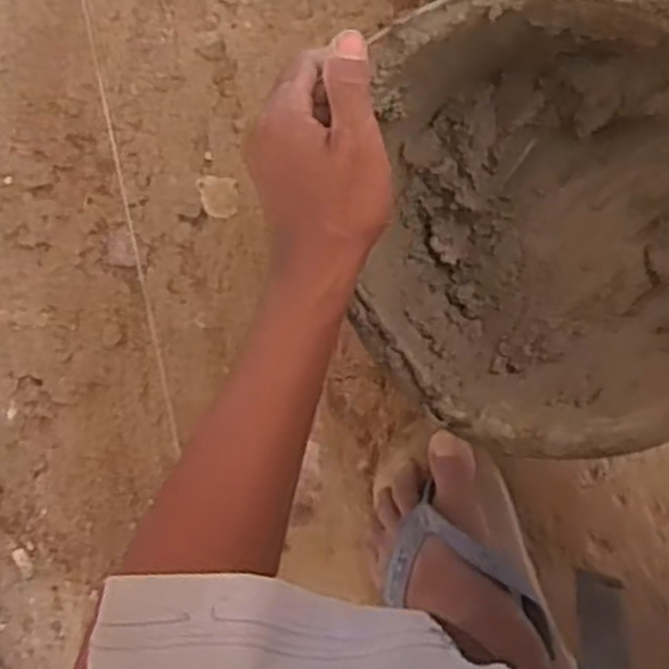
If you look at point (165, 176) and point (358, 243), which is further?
point (165, 176)

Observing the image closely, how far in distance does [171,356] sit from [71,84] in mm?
219

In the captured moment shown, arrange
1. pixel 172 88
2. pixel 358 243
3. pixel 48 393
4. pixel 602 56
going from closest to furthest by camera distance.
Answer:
pixel 358 243 < pixel 602 56 < pixel 172 88 < pixel 48 393

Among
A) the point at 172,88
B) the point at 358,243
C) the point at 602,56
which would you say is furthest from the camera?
the point at 172,88

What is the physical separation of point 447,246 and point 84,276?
11.68 inches

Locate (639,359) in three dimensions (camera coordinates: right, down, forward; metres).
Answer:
(0.171, 0.014, 0.480)

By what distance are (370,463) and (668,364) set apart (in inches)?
10.22

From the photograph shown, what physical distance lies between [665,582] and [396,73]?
0.413 meters

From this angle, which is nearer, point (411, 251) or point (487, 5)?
point (487, 5)

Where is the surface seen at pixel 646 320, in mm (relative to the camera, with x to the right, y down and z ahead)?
(177, -8, 483)

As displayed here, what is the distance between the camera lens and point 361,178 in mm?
424

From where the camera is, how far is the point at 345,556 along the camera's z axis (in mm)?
676

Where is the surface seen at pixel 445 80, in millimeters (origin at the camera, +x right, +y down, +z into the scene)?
(66, -151, 498)

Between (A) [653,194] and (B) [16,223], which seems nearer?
(A) [653,194]

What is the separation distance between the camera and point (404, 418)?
0.643 m

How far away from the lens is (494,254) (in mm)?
530

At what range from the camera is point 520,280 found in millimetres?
519

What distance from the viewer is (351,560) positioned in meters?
0.674

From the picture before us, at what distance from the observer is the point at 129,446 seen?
0.702m

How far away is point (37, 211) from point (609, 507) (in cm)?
48.3

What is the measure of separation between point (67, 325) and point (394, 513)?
0.287 m

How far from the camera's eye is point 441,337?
512mm

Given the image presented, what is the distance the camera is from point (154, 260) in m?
0.664
